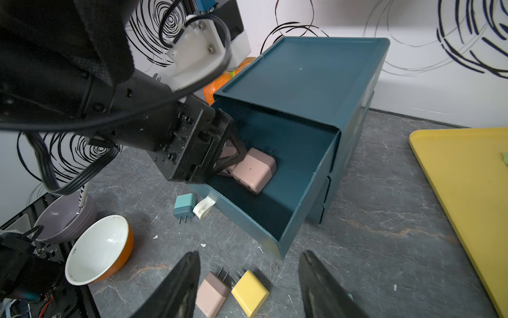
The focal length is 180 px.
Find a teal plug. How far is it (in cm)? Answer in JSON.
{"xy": [186, 200], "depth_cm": 40.3}
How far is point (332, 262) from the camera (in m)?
0.296
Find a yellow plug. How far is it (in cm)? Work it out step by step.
Location: (249, 292)
Endpoints: (239, 303), (261, 284)
Span in the image = √((261 − 239)² + (303 − 284)²) = 29 px
Real span ≈ 4.2 cm
Depth = focal length × real span ÷ span in the image = 180 × 4.2 ÷ 29 = 26.1 cm
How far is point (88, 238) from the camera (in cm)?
36.5
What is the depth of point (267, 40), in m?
0.616
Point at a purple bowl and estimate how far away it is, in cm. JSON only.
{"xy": [62, 210], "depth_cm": 43.1}
